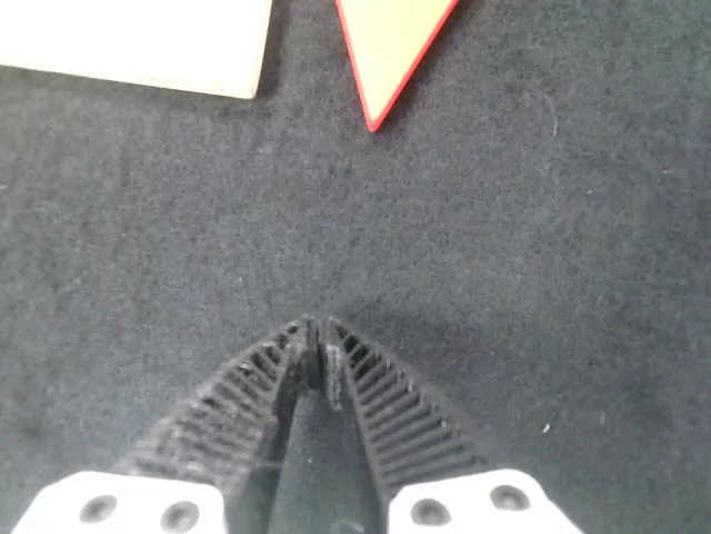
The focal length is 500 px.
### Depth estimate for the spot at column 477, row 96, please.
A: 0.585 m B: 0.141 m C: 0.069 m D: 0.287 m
B

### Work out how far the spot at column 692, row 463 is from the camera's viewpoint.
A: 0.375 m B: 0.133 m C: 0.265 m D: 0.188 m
B

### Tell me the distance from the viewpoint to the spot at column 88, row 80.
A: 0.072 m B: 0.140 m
B

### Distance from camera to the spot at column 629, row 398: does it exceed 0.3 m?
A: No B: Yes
A

